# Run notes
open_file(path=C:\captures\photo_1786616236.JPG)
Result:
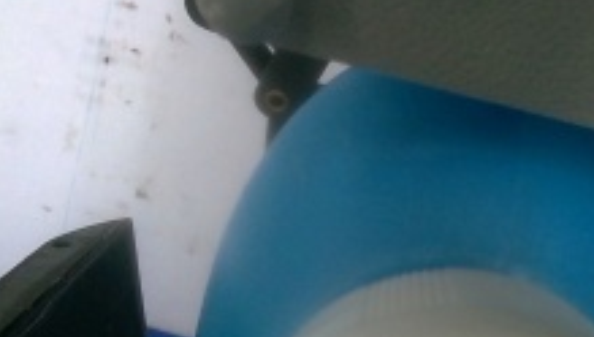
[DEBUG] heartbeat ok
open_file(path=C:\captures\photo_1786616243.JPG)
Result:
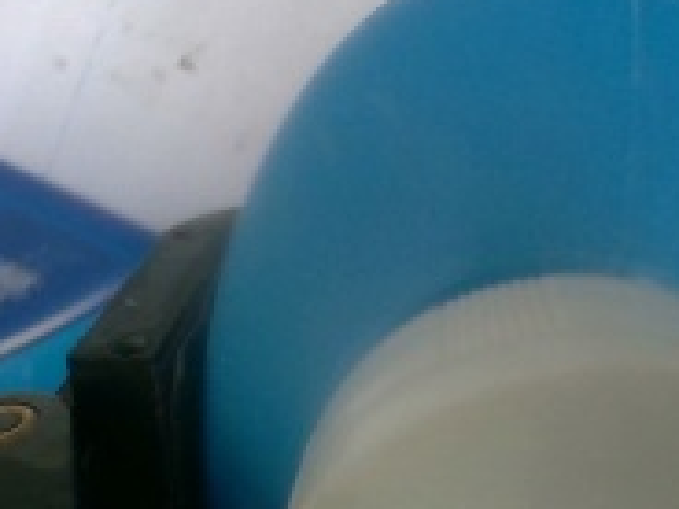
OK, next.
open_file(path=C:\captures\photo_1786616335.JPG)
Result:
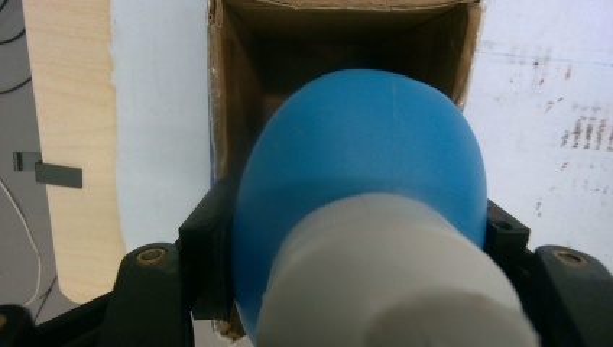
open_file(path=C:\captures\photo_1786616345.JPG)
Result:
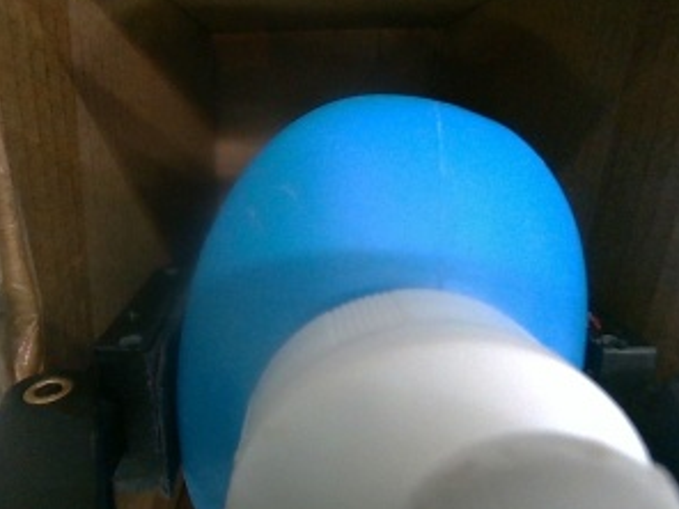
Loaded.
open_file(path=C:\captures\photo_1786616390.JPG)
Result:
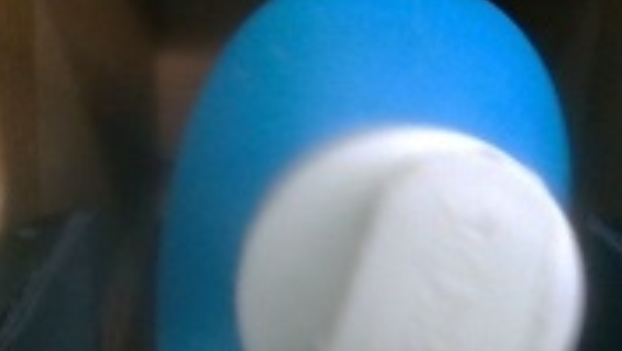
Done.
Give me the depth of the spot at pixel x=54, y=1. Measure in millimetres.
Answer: 113
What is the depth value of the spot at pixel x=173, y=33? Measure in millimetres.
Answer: 250
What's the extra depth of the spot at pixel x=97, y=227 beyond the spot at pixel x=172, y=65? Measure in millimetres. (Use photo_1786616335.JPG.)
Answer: 43
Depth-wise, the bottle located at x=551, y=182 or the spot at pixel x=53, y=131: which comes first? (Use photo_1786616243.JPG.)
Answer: bottle located at x=551, y=182
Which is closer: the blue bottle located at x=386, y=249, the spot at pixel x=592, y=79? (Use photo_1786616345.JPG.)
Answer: blue bottle located at x=386, y=249
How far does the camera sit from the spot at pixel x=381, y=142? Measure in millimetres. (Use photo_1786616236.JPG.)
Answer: 71
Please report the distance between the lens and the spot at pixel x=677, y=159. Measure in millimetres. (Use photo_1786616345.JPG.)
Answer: 79
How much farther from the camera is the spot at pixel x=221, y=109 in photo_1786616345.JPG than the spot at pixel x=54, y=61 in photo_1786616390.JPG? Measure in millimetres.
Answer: 83
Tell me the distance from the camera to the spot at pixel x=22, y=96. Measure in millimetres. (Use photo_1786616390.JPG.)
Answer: 109
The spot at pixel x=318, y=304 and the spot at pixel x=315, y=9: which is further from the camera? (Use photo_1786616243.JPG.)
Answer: spot at pixel x=315, y=9
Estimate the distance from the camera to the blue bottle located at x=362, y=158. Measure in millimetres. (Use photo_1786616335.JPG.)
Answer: 81
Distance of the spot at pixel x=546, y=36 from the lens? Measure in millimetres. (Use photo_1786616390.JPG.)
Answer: 135
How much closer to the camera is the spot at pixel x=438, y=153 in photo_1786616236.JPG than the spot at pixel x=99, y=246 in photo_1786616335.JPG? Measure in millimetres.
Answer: 249
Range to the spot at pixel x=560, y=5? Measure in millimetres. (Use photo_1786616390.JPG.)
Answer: 134
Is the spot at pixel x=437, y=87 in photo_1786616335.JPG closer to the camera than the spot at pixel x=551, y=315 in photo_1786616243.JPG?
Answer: No.
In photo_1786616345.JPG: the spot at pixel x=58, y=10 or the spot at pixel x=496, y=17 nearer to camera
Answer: spot at pixel x=58, y=10
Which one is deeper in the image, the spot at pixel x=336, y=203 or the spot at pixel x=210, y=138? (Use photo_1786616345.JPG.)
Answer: spot at pixel x=210, y=138
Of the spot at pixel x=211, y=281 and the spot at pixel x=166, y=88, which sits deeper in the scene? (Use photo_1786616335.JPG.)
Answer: spot at pixel x=166, y=88
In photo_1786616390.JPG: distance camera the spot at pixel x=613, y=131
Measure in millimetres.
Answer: 119
